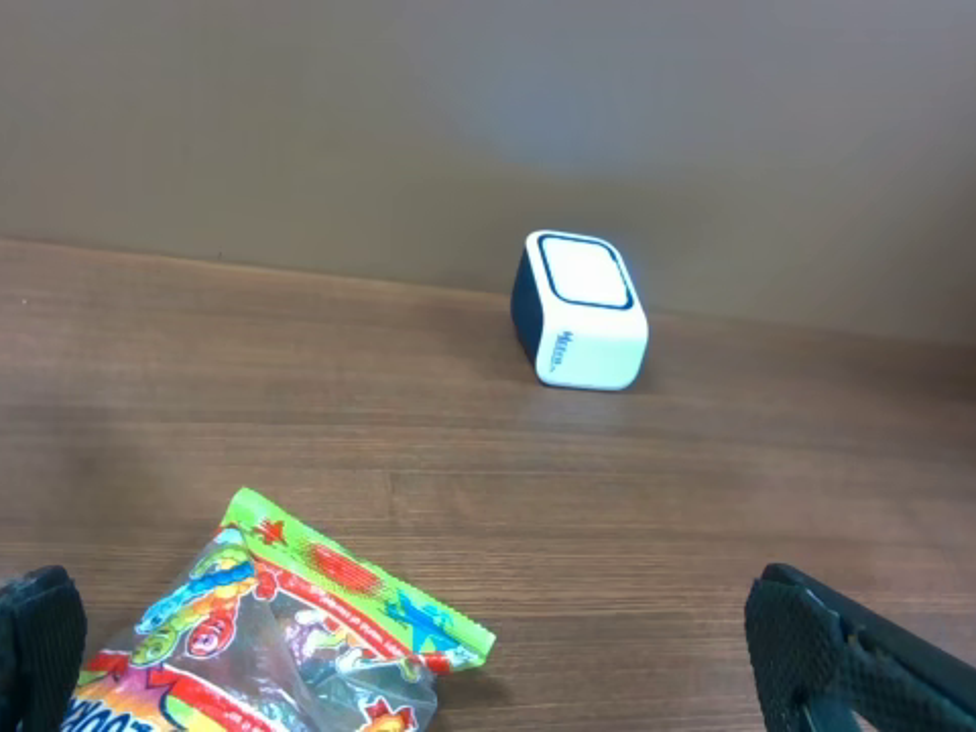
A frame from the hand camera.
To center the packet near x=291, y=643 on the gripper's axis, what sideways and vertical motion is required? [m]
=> To line the gripper up with the packet near x=291, y=643 in its own frame, it should move 0.051 m left and 0.142 m down.
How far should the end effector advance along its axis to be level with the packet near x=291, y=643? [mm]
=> The axial distance from the jaws to the packet near x=291, y=643 is 116 mm.
